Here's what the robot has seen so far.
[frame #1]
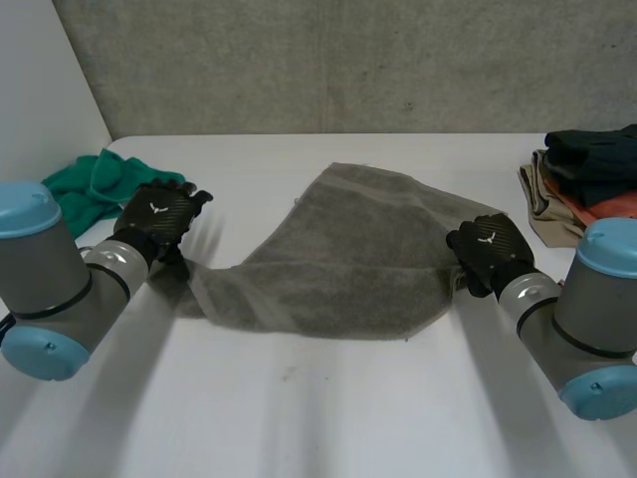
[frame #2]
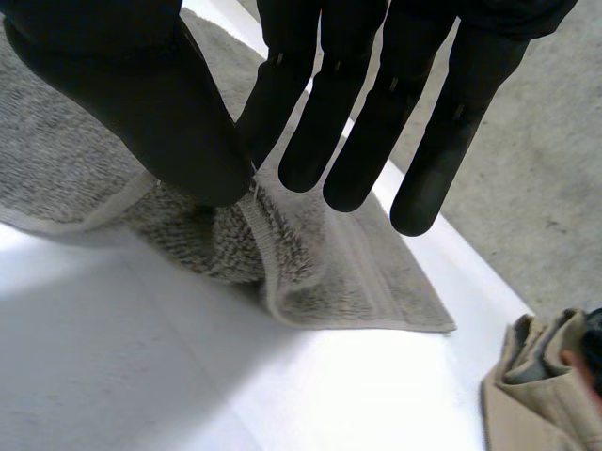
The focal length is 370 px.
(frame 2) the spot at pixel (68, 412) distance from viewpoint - 10.1 cm.
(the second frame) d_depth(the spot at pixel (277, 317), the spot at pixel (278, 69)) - 4.0 cm.
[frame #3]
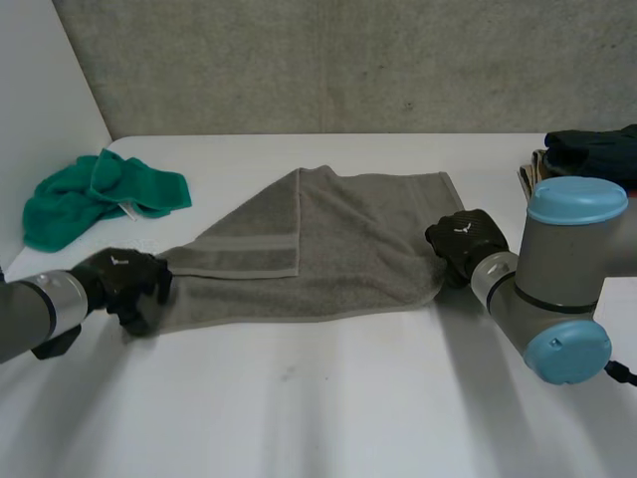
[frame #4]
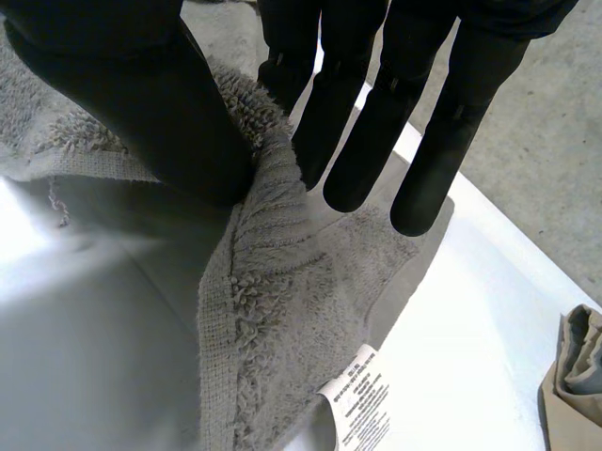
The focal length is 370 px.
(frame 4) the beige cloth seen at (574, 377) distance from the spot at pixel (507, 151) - 37.3 cm.
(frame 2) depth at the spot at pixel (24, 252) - 12.0 cm.
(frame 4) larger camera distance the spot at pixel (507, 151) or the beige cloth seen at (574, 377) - The spot at pixel (507, 151).
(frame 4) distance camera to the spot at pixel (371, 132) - 12.9 cm.
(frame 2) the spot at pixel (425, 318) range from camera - 27.9 cm.
